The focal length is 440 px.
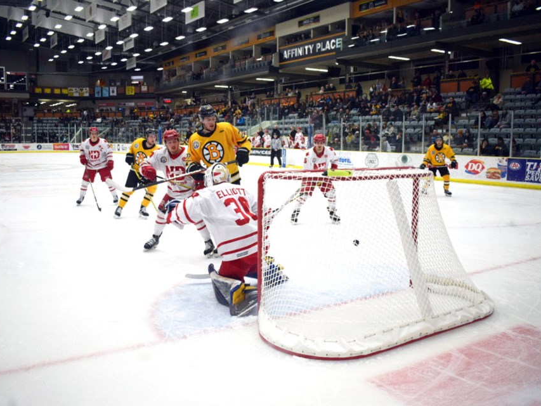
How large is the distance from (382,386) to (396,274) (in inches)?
63.4

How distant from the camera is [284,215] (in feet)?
21.9

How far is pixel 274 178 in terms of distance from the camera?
9.72 feet

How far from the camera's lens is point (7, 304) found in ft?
10.8

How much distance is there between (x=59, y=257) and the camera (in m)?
4.64

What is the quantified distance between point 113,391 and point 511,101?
14.4 metres

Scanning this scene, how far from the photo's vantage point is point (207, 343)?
8.66 ft

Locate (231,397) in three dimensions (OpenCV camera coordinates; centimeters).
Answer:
(-19, 92, 210)

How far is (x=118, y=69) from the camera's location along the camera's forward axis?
135 feet

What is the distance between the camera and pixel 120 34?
30.4m

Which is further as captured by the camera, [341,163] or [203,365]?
[341,163]

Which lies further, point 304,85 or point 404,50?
point 304,85

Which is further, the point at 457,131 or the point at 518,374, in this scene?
the point at 457,131

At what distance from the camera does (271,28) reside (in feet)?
87.2

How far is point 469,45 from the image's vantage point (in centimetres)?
1681

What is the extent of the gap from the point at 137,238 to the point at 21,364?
3280mm

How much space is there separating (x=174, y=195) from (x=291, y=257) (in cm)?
180

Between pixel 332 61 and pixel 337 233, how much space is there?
19180mm

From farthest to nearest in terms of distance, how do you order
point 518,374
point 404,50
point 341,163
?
point 404,50
point 341,163
point 518,374

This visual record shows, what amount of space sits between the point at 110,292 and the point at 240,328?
4.35 feet

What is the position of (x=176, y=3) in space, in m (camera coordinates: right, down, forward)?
(-5.08, -10.80, 23.94)

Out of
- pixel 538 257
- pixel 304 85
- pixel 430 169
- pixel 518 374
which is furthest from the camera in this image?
pixel 304 85

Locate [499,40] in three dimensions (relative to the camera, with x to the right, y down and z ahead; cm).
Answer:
(800, -568, 1558)
